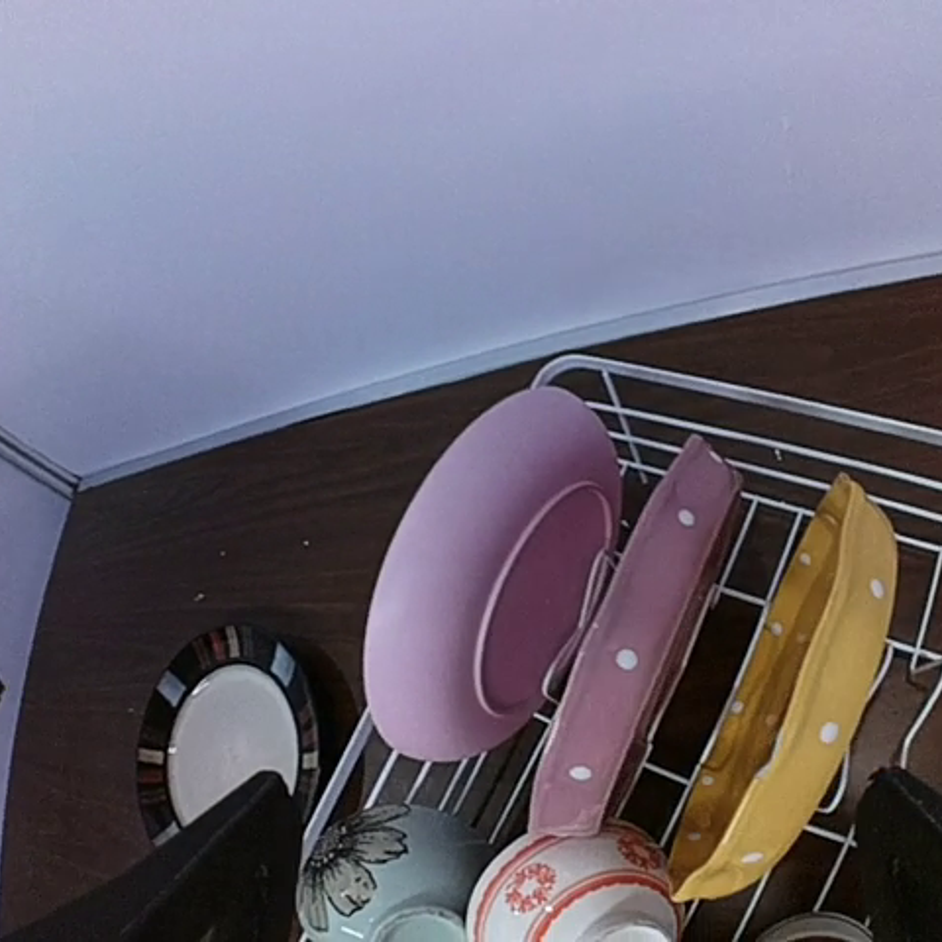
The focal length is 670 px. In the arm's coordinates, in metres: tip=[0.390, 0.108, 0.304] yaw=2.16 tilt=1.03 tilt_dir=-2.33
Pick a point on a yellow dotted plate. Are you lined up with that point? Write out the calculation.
Yellow dotted plate: at (801, 695)
Where the gripper would land if it went straight down: (761, 832)
Gap right in the picture ~ 0.034 m
Gap up in the picture ~ 0.036 m
Picture right, in the arm's axes = (cos(yaw), sin(yaw)) = (cos(2.16), sin(2.16)) = (-0.556, 0.831)
Picture up, in the arm's axes = (-sin(yaw), cos(yaw)) = (-0.831, -0.556)
Move = gap right * picture right + gap up * picture up = 0.034 * (-0.556, 0.831) + 0.036 * (-0.831, -0.556) = (-0.049, 0.008) m
New position = tip + move = (0.390, 0.108) + (-0.049, 0.008) = (0.341, 0.116) m
Length of the move = sqrt((-0.049)**2 + 0.008**2) = 0.050 m
Lined up (within 0.02 m)? 0.050 >= 0.02, so no
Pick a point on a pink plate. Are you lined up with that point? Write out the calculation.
Pink plate: at (509, 524)
Where the gripper would land if it went straight down: (761, 832)
Gap right in the picture ~ -0.068 m
Gap up in the picture ~ 0.119 m
Picture right, in the arm's axes = (cos(yaw), sin(yaw)) = (cos(2.16), sin(2.16)) = (-0.556, 0.831)
Picture up, in the arm's axes = (-sin(yaw), cos(yaw)) = (-0.831, -0.556)
Move = gap right * picture right + gap up * picture up = -0.068 * (-0.556, 0.831) + 0.119 * (-0.831, -0.556) = (-0.061, -0.123) m
New position = tip + move = (0.390, 0.108) + (-0.061, -0.123) = (0.329, -0.015) m
Length of the move = sqrt((-0.061)**2 + (-0.123)**2) = 0.137 m
Lined up (within 0.02 m)? 0.137 >= 0.02, so no
